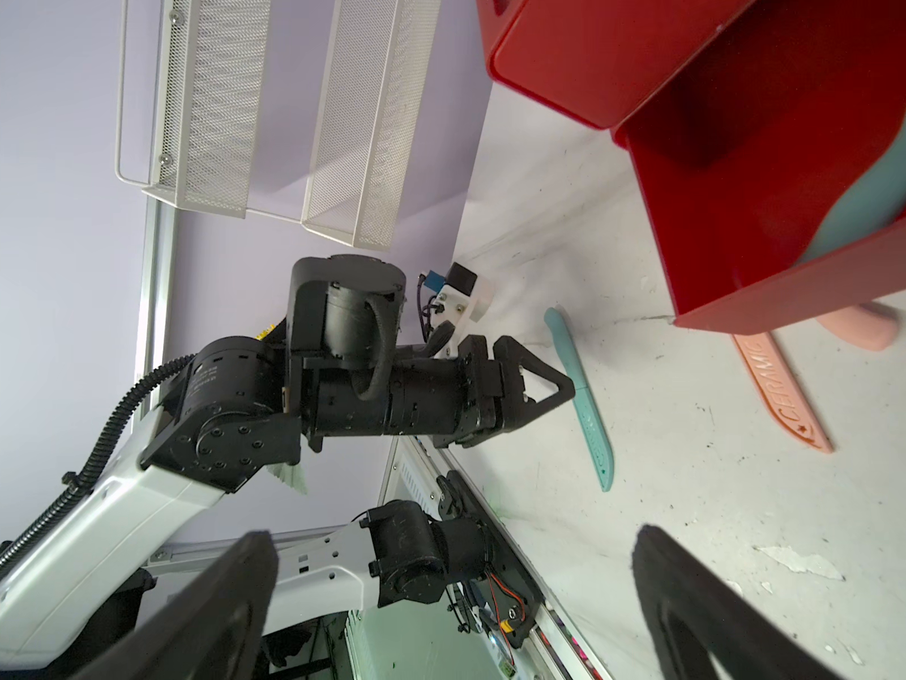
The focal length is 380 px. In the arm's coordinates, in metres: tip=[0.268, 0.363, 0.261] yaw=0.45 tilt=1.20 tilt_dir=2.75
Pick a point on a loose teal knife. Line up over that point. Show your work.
Loose teal knife: at (588, 406)
Spot straight below the gripper: (831, 506)
Gap right in the picture: about -0.153 m
Gap up in the picture: about 0.068 m
Picture right, in the arm's axes = (cos(yaw), sin(yaw)) = (cos(0.45), sin(0.45)) = (0.900, 0.435)
Picture up, in the arm's axes = (-sin(yaw), cos(yaw)) = (-0.435, 0.900)
Move = gap right * picture right + gap up * picture up = -0.153 * (0.900, 0.435) + 0.068 * (-0.435, 0.900) = (-0.167, -0.005) m
Target = tip + move = (0.268, 0.363) + (-0.167, -0.005) = (0.101, 0.358) m
Distance to move = sqrt((-0.167)^2 + (-0.005)^2) = 0.167 m
Lined up before the move (within 0.02 m)? 0.167 >= 0.02, so no
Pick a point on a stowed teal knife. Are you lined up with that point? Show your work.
Stowed teal knife: at (899, 159)
Spot straight below the gripper: (831, 506)
Gap right in the picture: about 0.074 m
Gap up in the picture: about 0.123 m
Picture right, in the arm's axes = (cos(yaw), sin(yaw)) = (cos(0.45), sin(0.45)) = (0.900, 0.435)
Picture up, in the arm's axes = (-sin(yaw), cos(yaw)) = (-0.435, 0.900)
Move = gap right * picture right + gap up * picture up = 0.074 * (0.900, 0.435) + 0.123 * (-0.435, 0.900) = (0.013, 0.143) m
Target = tip + move = (0.268, 0.363) + (0.013, 0.143) = (0.281, 0.506) m
Distance to move = sqrt(0.013^2 + 0.143^2) = 0.144 m
Lined up (within 0.02 m)? 0.144 >= 0.02, so no
